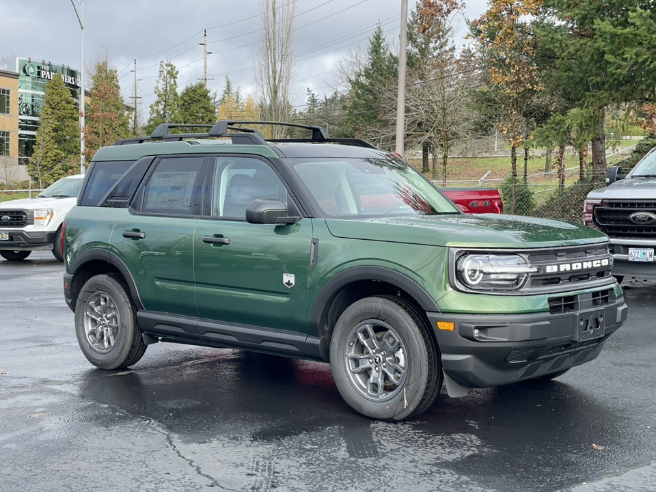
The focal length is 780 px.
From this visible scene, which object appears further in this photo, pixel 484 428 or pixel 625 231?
pixel 625 231

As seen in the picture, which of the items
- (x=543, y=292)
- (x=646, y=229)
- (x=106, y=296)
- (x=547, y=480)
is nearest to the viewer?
(x=547, y=480)

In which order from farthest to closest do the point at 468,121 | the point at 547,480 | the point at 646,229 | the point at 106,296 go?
1. the point at 468,121
2. the point at 646,229
3. the point at 106,296
4. the point at 547,480

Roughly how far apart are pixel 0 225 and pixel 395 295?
13549mm

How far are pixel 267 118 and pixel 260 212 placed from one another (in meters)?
43.7

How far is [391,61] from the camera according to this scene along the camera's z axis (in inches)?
2217

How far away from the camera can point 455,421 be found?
5195 millimetres

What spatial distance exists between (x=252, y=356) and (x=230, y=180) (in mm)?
1991

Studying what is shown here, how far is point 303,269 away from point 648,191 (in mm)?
6616

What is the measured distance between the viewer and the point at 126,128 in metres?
53.8

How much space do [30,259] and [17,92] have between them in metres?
58.2

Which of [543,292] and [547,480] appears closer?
[547,480]

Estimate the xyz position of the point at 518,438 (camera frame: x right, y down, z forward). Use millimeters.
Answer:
(1176, 1189, 4840)

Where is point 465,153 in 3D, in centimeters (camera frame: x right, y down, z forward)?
(1238, -837, 7075)

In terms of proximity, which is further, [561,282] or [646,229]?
[646,229]

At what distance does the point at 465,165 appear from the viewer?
2589 inches

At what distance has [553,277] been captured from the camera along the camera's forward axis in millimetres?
4996

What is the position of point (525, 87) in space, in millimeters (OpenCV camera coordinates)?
(5786, -4663, 22984)

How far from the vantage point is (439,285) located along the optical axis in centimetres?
488

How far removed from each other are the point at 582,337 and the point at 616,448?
72 centimetres

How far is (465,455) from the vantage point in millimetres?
4523

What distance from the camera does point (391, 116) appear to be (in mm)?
51562

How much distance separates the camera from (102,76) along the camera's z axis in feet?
181
